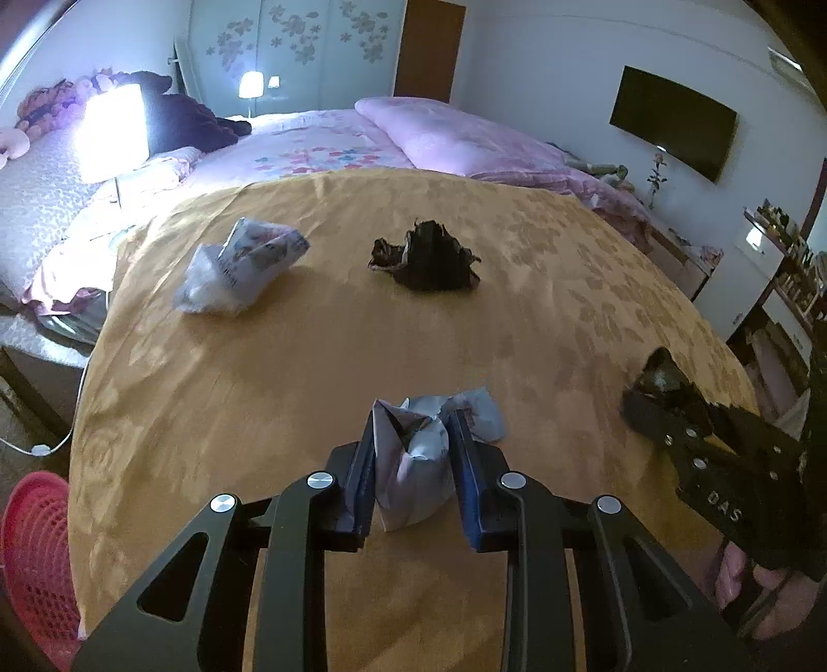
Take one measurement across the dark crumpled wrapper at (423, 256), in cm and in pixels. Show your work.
True span ≈ 7.0 cm
Opposite edges: (370, 256), (478, 256)
Span in pixels = 478 − 370 = 108 px
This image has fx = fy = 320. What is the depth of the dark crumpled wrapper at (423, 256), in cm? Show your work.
Depth = focal length × true span ÷ span in pixels = 320 × 7.0 ÷ 108 = 20.7 cm
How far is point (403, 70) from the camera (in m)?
2.48
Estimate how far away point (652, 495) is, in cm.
12.7
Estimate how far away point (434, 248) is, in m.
0.19
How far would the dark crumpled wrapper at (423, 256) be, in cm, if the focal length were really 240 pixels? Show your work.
Depth = focal length × true span ÷ span in pixels = 240 × 7.0 ÷ 108 = 15.6 cm
